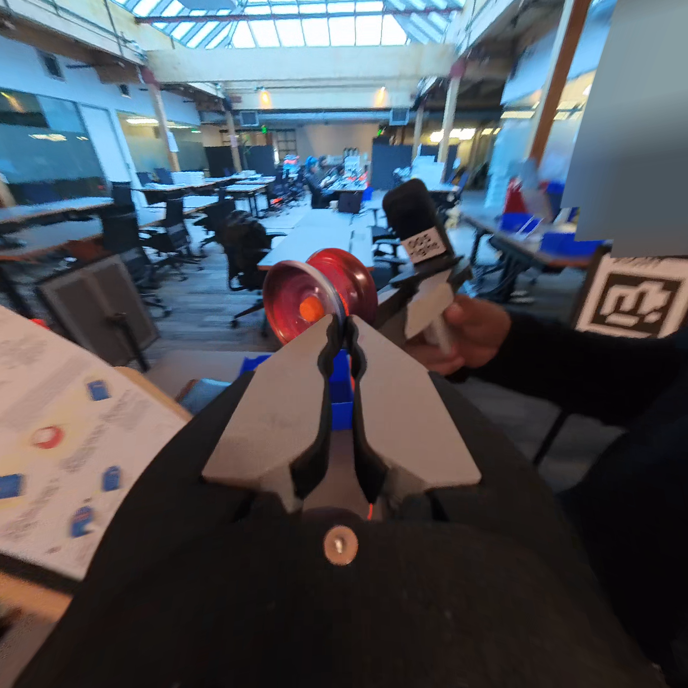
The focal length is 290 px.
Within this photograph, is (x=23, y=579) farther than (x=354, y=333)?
Yes

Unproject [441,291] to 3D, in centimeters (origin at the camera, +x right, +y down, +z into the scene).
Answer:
(7.2, -3.8, 21.3)

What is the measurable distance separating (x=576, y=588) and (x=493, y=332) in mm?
274

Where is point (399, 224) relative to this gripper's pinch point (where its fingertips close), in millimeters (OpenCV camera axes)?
(57, -107, 141)

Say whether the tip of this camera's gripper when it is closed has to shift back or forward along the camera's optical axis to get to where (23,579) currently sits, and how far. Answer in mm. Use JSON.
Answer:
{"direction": "forward", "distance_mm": 185}

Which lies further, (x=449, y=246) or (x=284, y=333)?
(x=449, y=246)

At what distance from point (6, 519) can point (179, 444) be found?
0.495m

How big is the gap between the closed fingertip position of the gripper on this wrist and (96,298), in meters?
0.969

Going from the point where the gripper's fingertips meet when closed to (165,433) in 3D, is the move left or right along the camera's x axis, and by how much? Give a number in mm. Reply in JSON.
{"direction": "left", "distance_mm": 351}

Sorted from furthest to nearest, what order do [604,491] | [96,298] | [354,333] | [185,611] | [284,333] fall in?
[96,298] > [604,491] > [284,333] > [354,333] > [185,611]

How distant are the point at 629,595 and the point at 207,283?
398.9 cm

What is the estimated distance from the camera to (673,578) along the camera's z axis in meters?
0.217

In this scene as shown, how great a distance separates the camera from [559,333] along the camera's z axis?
0.316 meters

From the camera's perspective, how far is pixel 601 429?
1659 millimetres

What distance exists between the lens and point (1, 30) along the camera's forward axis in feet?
14.219

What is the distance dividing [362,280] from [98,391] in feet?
1.868

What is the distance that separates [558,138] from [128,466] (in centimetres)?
709.1

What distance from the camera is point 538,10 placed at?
4617 millimetres

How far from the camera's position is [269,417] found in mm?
79

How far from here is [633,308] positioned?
785 mm

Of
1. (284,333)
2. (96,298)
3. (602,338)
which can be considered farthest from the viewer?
(96,298)

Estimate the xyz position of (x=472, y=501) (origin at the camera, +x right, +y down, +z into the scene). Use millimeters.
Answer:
(27, 33, 60)

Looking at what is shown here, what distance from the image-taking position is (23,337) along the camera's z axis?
1.488 ft

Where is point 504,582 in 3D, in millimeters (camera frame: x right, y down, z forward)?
(25, 38, 45)

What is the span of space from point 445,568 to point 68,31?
8049mm

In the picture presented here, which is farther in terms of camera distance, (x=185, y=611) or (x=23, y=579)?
(x=23, y=579)

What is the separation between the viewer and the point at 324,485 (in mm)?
588
